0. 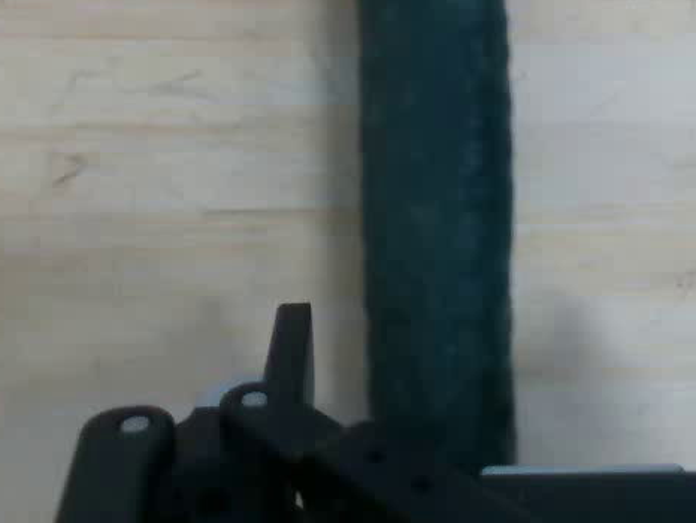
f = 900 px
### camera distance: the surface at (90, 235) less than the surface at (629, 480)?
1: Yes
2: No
2

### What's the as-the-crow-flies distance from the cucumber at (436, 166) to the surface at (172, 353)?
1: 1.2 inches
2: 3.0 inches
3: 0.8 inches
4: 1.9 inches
2

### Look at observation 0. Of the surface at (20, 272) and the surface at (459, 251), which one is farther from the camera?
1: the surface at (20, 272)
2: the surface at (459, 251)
1

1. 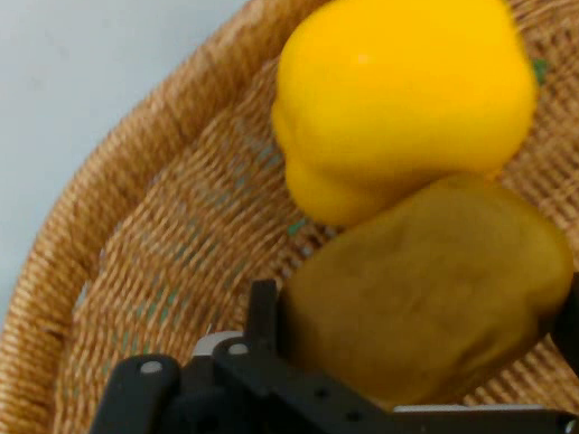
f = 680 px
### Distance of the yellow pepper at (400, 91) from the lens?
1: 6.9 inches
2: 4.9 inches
1

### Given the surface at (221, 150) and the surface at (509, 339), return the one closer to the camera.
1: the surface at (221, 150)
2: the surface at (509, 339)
2

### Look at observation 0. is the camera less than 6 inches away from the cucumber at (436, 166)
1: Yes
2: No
2

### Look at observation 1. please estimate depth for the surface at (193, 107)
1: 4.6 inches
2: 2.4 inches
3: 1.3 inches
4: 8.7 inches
4

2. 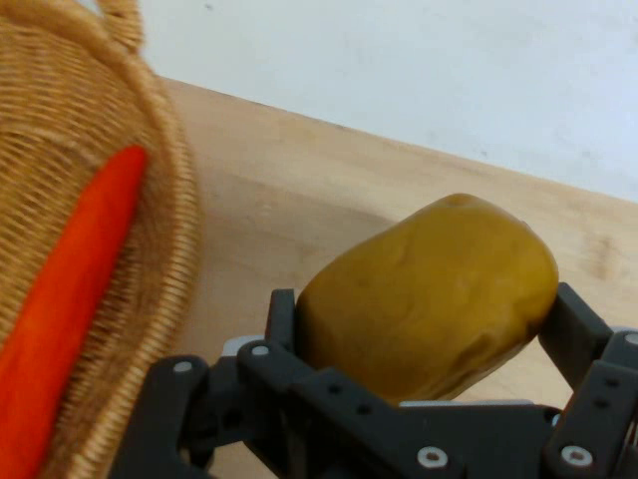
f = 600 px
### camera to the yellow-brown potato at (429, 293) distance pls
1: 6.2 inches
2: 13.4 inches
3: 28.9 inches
1

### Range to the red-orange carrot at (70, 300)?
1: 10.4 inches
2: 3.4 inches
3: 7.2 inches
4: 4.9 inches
1

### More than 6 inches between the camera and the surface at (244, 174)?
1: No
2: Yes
2

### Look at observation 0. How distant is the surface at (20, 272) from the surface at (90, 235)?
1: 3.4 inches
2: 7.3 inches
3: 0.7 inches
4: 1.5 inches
3

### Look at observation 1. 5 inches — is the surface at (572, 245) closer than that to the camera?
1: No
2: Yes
1

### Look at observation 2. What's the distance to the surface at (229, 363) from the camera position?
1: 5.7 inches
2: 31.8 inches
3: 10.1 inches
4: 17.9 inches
1

